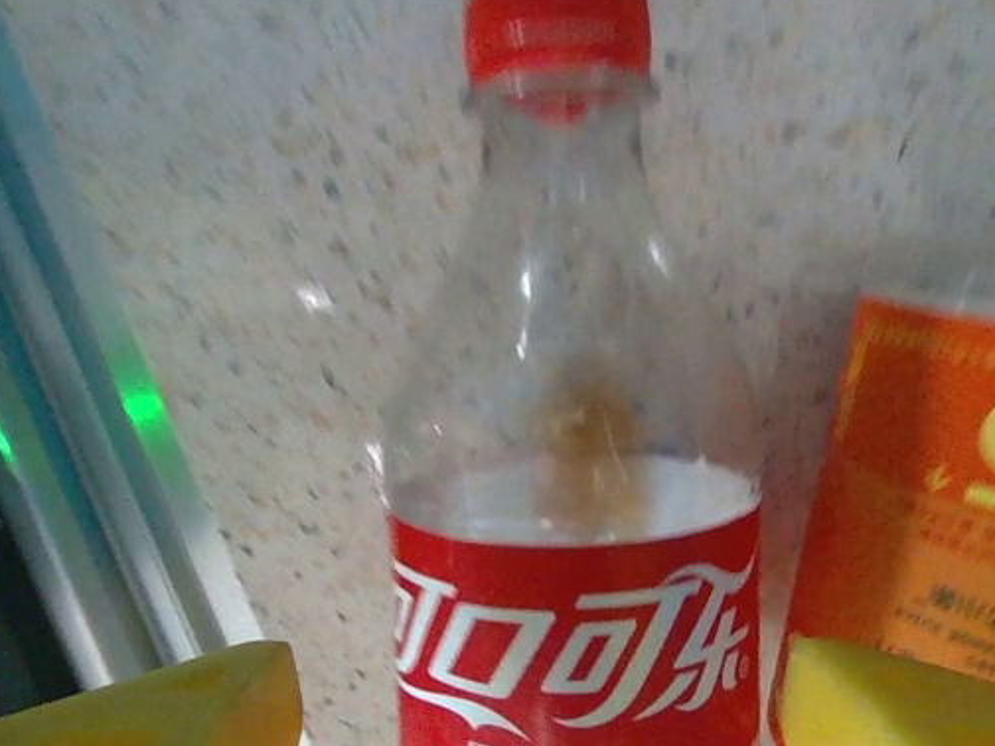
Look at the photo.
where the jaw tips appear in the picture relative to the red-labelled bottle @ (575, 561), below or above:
below
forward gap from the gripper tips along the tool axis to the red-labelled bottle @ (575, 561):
0.016 m
